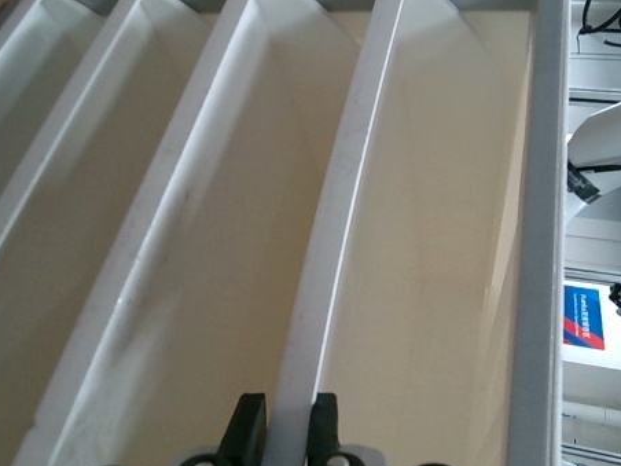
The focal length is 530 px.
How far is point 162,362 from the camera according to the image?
0.19 metres

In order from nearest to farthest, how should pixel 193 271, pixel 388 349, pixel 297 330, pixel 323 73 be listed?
1. pixel 297 330
2. pixel 193 271
3. pixel 388 349
4. pixel 323 73

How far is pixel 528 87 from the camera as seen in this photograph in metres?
0.20

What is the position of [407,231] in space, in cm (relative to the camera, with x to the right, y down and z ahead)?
(4.4, -0.1, 24.0)

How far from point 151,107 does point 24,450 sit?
0.17 metres

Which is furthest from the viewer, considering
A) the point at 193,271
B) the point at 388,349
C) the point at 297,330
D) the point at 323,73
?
the point at 323,73

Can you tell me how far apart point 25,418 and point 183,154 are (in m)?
0.12

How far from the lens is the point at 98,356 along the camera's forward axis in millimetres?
166

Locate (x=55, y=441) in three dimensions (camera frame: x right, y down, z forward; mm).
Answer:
(-72, 59, 153)

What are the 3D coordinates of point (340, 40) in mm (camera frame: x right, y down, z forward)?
(14, -91, 248)

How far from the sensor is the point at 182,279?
0.20 metres

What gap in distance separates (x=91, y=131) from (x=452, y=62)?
0.534ft

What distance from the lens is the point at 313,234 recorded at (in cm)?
17.0

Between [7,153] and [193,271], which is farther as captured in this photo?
[7,153]

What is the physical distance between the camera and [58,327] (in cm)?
21.6

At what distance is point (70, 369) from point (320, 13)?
18.1 centimetres

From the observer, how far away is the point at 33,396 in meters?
0.21

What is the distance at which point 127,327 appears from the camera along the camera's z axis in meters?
0.18

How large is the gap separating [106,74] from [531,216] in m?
0.20

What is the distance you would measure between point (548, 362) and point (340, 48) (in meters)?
0.17

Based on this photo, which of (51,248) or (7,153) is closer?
(51,248)

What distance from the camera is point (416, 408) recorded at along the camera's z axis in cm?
24.7

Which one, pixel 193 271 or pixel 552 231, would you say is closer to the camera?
pixel 552 231
